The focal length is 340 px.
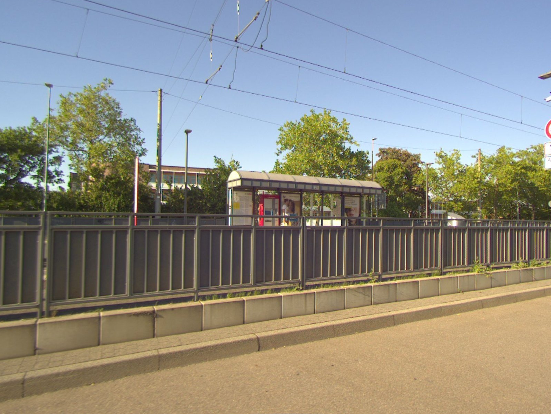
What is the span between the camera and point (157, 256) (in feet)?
12.2

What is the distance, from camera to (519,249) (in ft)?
23.2

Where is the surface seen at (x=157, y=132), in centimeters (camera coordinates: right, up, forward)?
(-986, 597, 2905)

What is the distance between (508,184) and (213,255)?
55.2m

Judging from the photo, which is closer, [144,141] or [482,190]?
[144,141]

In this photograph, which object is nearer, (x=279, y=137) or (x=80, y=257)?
(x=80, y=257)

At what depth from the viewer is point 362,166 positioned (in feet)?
112

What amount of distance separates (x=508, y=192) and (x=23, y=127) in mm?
61640

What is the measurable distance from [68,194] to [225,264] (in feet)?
87.8

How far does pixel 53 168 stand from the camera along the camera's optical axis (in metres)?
30.5

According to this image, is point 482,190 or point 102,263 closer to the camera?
point 102,263

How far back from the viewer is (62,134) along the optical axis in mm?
28333

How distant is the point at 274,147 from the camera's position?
3393 cm

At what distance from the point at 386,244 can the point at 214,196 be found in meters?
27.4

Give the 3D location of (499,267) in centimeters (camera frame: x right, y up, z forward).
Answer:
(477, -123, 703)

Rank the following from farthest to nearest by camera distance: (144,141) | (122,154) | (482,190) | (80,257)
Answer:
(482,190) → (144,141) → (122,154) → (80,257)

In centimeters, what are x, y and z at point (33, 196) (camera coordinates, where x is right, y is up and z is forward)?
(-1727, 71, 2514)

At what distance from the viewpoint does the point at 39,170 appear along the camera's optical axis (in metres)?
29.5

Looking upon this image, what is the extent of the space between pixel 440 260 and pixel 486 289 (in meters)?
1.29

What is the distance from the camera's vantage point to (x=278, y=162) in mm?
35744

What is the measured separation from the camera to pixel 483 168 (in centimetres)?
5328

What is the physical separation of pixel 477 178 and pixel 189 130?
43.6 metres

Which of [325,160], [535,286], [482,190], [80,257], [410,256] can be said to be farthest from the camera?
[482,190]
